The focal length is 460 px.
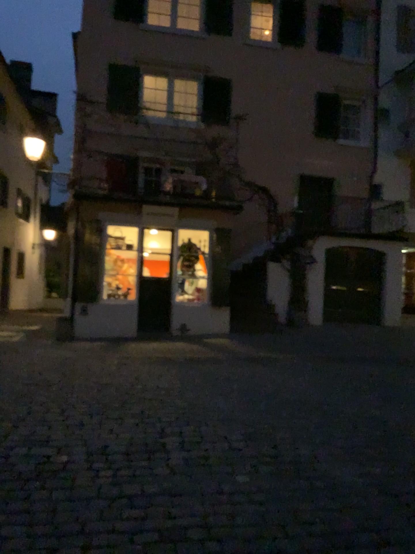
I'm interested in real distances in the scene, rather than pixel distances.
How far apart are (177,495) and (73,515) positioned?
59 centimetres

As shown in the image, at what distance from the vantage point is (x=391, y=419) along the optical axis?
14.0ft

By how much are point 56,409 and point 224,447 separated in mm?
1811

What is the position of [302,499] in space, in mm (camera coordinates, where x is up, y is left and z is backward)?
(-1343, -563, -2727)

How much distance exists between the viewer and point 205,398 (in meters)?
4.83

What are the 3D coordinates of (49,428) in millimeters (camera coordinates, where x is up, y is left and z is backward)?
(-1307, 1303, -3857)

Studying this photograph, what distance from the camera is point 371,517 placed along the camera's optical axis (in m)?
2.56

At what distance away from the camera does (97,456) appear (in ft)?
10.7

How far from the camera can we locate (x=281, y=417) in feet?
13.9

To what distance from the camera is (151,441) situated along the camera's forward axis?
3.59 m

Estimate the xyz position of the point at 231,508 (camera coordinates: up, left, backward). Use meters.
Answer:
(-1.34, -0.14, -2.61)

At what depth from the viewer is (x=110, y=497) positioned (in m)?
2.68

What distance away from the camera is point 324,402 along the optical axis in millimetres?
4730

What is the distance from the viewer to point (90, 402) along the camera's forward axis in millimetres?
4637
